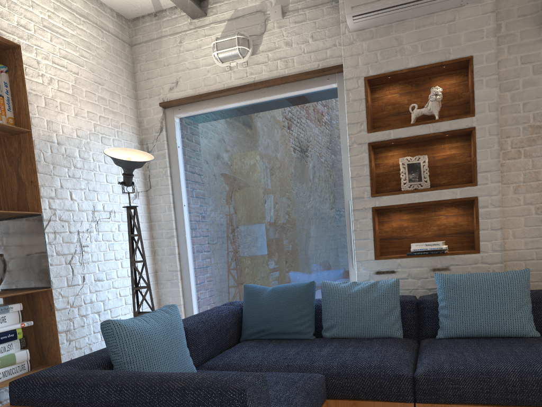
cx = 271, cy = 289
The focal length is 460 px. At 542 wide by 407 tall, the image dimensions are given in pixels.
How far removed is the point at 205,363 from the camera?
2.72 meters

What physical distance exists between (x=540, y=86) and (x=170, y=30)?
2.80 m

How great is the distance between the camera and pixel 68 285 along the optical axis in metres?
3.14

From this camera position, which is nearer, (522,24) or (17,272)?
(17,272)

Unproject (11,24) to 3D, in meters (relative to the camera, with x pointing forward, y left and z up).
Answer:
(2.80, 1.58, 1.61)

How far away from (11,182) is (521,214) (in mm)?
3127

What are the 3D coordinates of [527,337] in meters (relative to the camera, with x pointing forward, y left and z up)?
(2.59, -1.44, -0.27)

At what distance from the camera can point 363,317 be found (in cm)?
292

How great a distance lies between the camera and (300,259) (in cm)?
375

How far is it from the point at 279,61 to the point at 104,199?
170cm

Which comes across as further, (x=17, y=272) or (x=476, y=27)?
(x=476, y=27)

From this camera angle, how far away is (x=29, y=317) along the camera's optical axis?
255 centimetres

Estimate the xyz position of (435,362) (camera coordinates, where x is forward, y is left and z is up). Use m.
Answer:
(2.31, -0.83, -0.37)

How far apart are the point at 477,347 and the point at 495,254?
848 millimetres

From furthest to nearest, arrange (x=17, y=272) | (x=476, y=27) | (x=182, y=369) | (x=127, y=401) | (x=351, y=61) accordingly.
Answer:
(x=351, y=61)
(x=476, y=27)
(x=17, y=272)
(x=182, y=369)
(x=127, y=401)

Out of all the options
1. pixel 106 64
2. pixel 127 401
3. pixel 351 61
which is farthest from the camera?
pixel 106 64

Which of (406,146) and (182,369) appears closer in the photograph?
(182,369)

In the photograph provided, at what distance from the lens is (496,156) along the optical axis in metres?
2.94

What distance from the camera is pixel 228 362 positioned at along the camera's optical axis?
266cm

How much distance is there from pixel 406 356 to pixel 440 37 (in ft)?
6.79

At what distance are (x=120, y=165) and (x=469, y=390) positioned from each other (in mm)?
2505

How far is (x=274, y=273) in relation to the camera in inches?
151

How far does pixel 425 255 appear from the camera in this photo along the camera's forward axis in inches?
125
